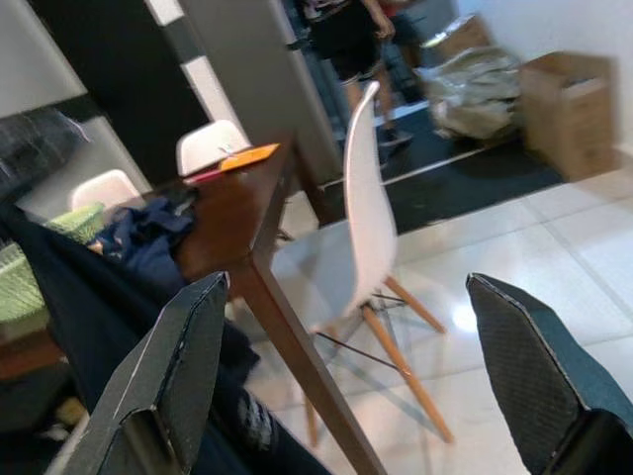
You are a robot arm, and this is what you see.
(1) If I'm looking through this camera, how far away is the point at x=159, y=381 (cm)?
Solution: 7.0 centimetres.
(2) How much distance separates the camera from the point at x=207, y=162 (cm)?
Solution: 136.4 centimetres.
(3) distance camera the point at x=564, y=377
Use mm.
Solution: 70 millimetres.
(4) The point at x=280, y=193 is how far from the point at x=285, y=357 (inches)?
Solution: 12.9 inches.
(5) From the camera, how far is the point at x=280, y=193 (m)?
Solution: 0.819 metres.
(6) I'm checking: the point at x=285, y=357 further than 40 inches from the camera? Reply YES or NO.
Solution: NO.
